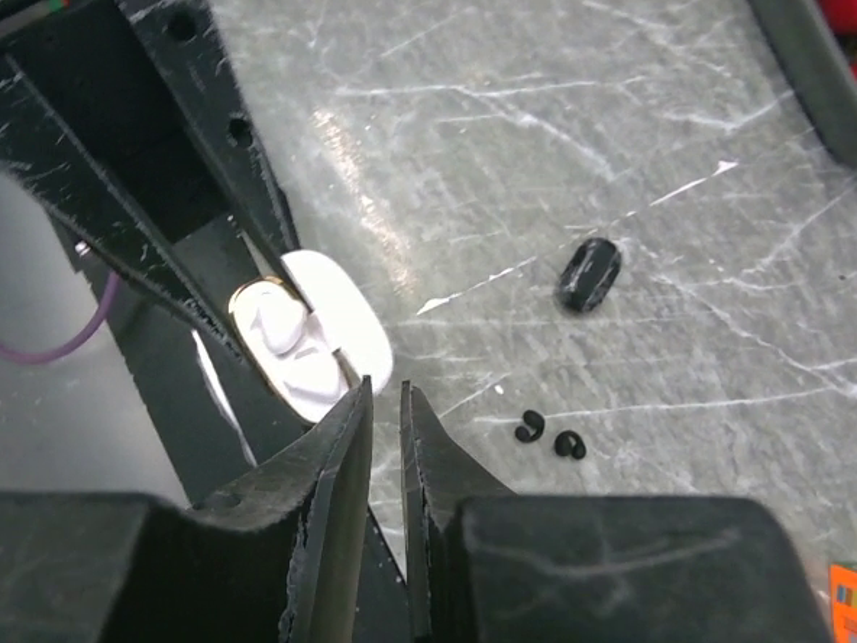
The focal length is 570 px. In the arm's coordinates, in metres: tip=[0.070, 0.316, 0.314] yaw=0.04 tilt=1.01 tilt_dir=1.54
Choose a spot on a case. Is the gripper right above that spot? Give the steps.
Case: at (310, 338)
Going straight down, the gripper lands at: (358, 401)
Gap right in the image ≈ -0.021 m
Gap up in the image ≈ 0.019 m
Image right, in the arm's axes = (cos(yaw), sin(yaw)) = (cos(0.04), sin(0.04)) = (0.999, 0.040)
Image up, in the arm's axes = (-sin(yaw), cos(yaw)) = (-0.040, 0.999)
Move = gap right * image right + gap up * image up = -0.021 * (0.999, 0.040) + 0.019 * (-0.040, 0.999) = (-0.022, 0.018) m
Target = tip + move = (0.070, 0.316) + (-0.022, 0.018) = (0.048, 0.334) m
Length of the move = sqrt((-0.022)^2 + 0.018^2) = 0.028 m
Lined up (within 0.02 m)? 0.028 >= 0.02, so no
